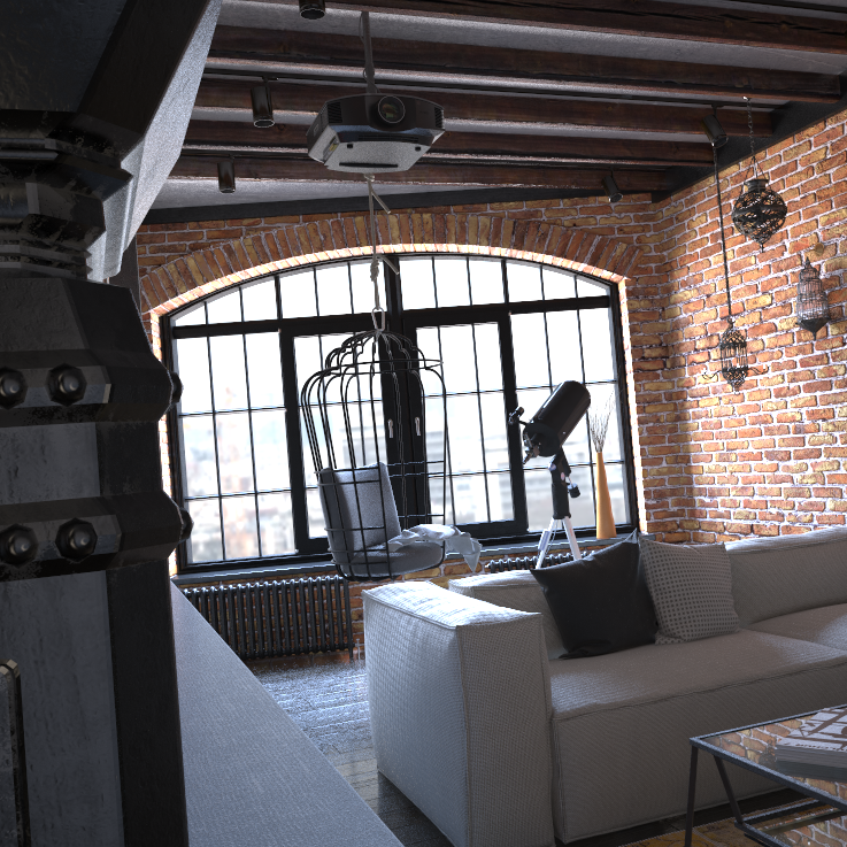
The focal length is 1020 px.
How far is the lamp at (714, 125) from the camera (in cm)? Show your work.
Edges: (712, 106), (714, 148)
Actual span ≈ 20.7 cm
Apparent span = √((714 - 712)² + (148 - 106)²) = 42 px
Distance = focal length × actual span / apparent span = 1020 × 20.7 / 42 = 502.7 cm
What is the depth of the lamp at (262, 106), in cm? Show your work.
Edges: (264, 79), (268, 127)
Actual span ≈ 19.5 cm
Apparent span = √((268 - 264)² + (127 - 79)²) = 48 px
Distance = focal length × actual span / apparent span = 1020 × 19.5 / 48 = 414.4 cm
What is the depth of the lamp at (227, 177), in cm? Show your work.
Edges: (225, 156), (227, 193)
Actual span ≈ 18.7 cm
Apparent span = √((227 - 225)² + (193 - 156)²) = 37 px
Distance = focal length × actual span / apparent span = 1020 × 18.7 / 37 = 515.5 cm
